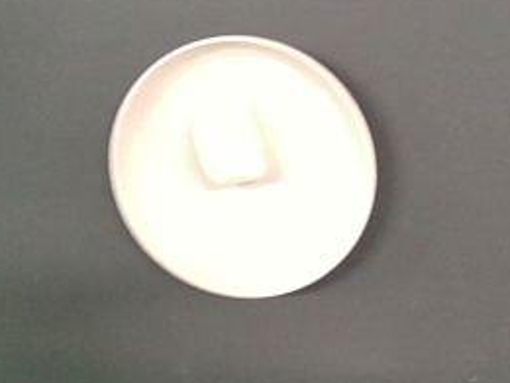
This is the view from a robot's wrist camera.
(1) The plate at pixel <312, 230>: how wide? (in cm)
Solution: ~19.8 cm
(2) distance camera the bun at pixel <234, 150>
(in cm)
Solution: ~54.8 cm
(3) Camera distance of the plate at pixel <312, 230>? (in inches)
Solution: ~22.4 in
